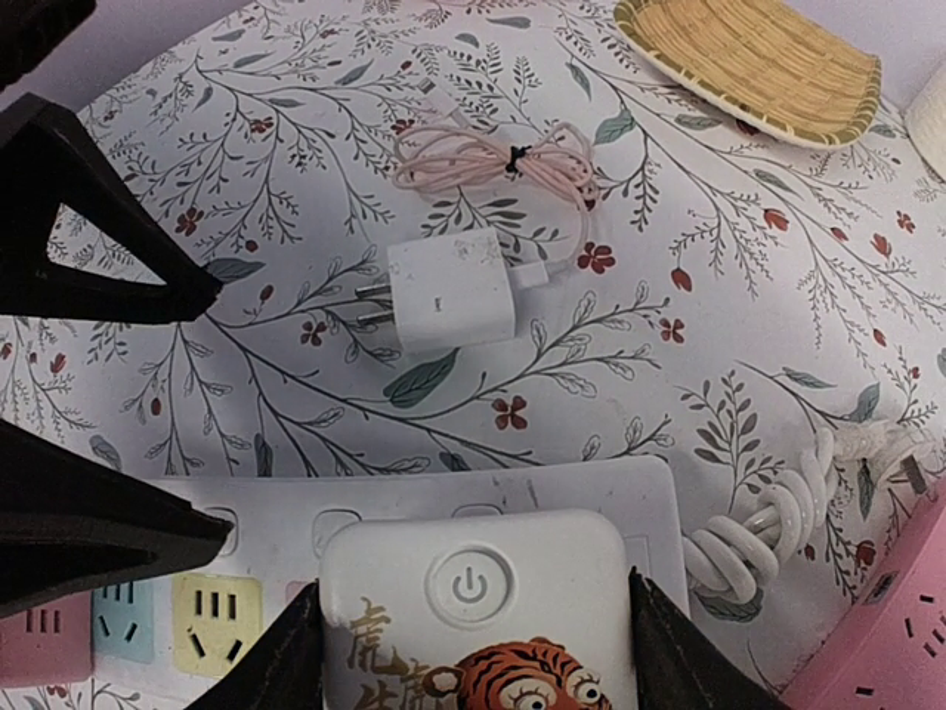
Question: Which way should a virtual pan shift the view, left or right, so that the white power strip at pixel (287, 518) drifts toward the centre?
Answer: Left

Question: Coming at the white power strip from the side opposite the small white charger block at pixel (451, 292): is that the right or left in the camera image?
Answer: Left

